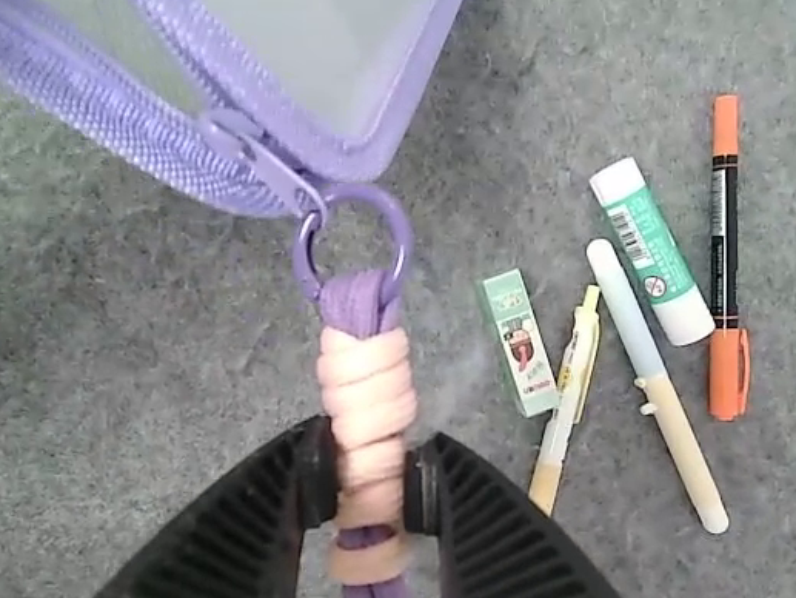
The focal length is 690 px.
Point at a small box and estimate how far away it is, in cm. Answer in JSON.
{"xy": [505, 301], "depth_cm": 28.4}
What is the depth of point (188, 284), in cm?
27.2
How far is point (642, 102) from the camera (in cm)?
30.3
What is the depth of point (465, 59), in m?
0.29
